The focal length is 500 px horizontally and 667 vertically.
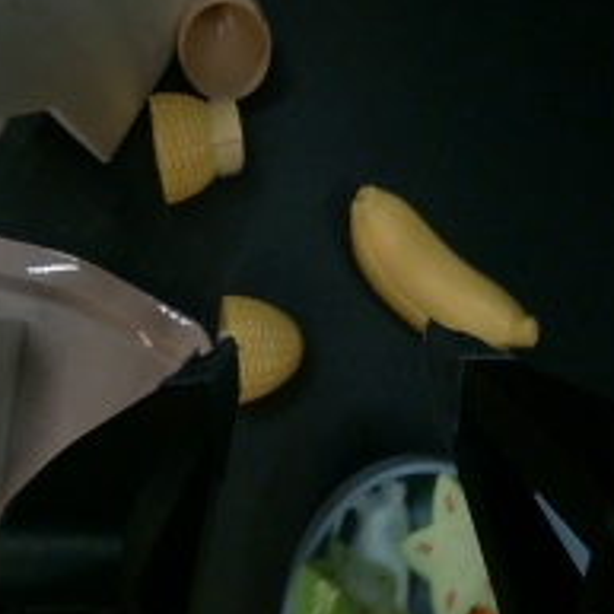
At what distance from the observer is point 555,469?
0.271ft

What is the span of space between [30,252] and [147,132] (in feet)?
0.244

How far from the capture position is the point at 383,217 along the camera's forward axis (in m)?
0.240

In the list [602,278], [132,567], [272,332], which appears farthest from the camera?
[602,278]

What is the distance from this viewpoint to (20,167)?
0.259 m

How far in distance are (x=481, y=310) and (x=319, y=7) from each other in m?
0.150

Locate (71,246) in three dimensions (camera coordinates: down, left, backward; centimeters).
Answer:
(-2.4, 12.3, -25.9)

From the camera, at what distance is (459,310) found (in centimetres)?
23.9

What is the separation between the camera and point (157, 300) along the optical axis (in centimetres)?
24.6

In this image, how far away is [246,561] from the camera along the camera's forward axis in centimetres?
25.5

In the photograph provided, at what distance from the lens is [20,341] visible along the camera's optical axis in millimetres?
249

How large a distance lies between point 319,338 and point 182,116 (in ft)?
0.351

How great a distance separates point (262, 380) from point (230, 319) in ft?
0.084

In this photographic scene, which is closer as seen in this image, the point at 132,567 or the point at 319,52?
the point at 132,567

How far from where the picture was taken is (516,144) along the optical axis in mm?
274

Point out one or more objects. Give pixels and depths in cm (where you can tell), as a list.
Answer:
- white block [42, 1]
- bowl [399, 606]
- banana [434, 268]: 24.0 cm

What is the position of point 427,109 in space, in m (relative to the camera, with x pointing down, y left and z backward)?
(-0.081, -0.066, -0.272)

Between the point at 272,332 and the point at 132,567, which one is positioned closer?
the point at 132,567
